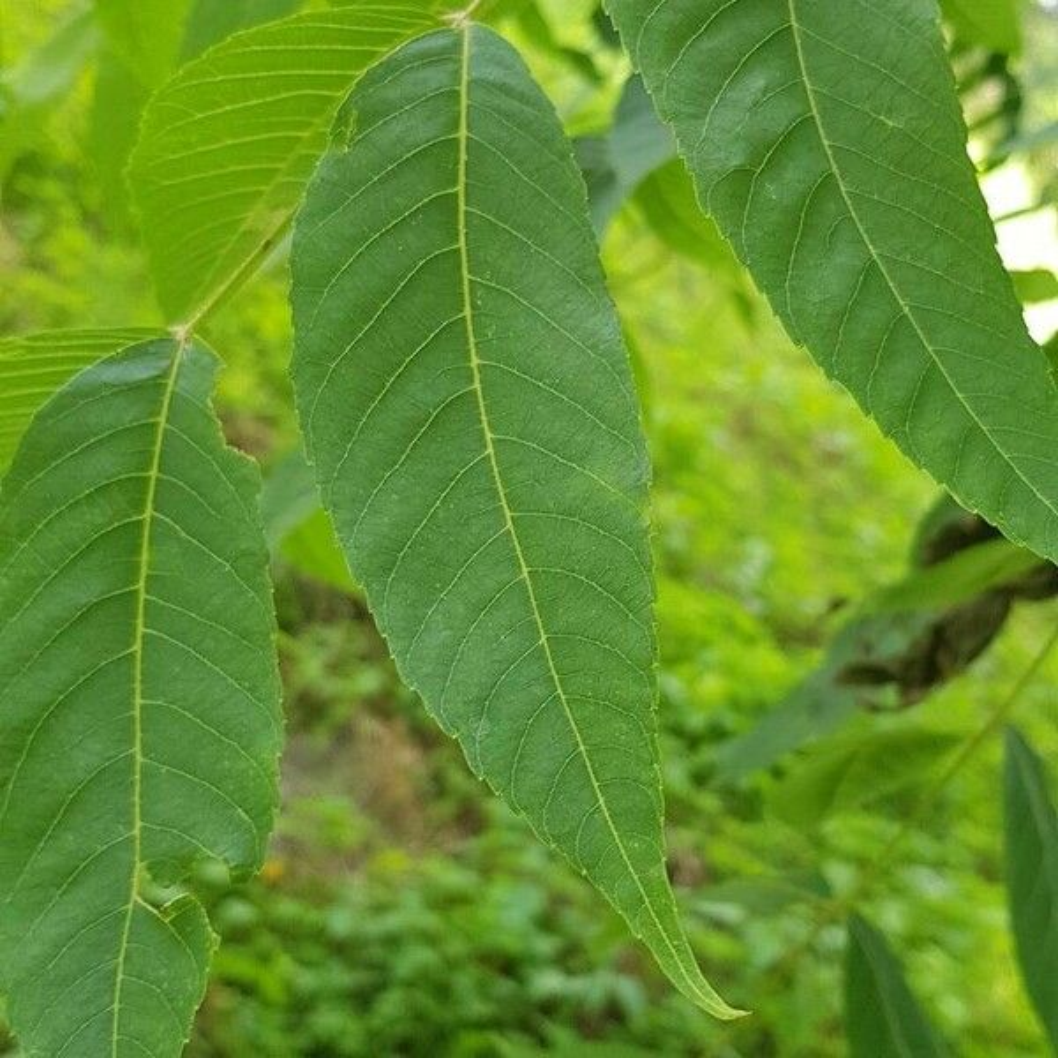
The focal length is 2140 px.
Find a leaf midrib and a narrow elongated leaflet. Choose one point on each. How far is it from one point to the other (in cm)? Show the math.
Leaf midrib: at (512, 522), depth ≈ 22.4 cm
Narrow elongated leaflet: at (491, 450), depth ≈ 22.7 cm
Difference across the image ≈ 0.8 cm
Depth difference = 22.7 − 22.4 = 0.3 cm
Distance = √(difference across the image² + depth difference²) = √(0.8² + 0.3²) = 0.9 cm
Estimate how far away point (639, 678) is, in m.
0.218
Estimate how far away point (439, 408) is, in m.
0.229
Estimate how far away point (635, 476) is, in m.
0.225
